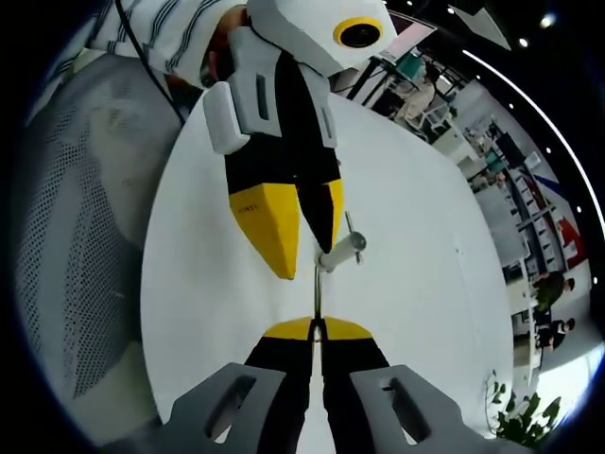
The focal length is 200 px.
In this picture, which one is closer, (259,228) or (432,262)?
(259,228)

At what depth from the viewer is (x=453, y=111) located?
2.746m

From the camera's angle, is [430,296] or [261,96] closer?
[261,96]

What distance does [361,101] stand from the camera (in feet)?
5.585

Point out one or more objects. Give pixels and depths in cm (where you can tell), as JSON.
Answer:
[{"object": "metal pin", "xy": [345, 250], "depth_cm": 18.1}, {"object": "held cotter pin", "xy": [317, 285]}]

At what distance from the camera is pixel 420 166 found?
50.7cm

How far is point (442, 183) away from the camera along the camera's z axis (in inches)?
21.89

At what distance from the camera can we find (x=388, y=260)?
27.6 cm

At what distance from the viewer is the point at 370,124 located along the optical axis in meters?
0.480

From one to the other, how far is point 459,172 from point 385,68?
134.5 centimetres

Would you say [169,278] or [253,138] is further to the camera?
[169,278]

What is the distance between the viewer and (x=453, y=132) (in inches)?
93.97

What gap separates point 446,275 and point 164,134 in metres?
0.543

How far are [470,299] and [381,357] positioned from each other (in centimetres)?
47.3

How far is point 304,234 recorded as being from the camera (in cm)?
23.4

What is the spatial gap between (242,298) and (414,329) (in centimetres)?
24.2

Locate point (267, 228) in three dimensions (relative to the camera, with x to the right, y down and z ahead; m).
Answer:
(-0.019, -0.001, 0.082)

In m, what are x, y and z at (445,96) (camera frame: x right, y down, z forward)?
(3.399, -3.434, 3.380)
